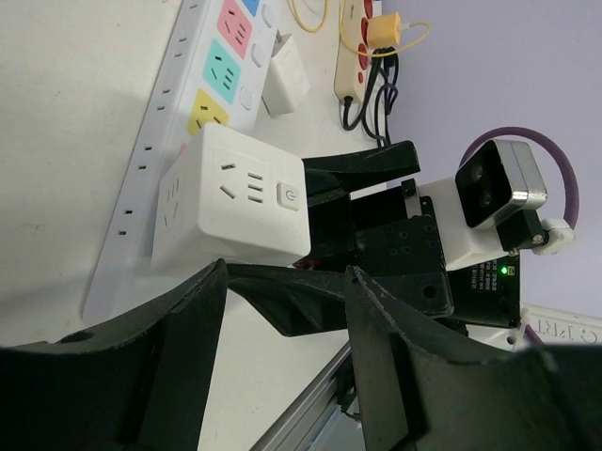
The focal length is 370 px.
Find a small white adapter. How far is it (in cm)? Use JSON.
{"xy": [232, 199], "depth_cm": 16.1}
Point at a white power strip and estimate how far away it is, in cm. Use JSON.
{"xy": [212, 38], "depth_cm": 25.5}
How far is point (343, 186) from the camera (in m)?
0.24
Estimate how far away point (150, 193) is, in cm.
21.5
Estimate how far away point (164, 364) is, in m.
0.08
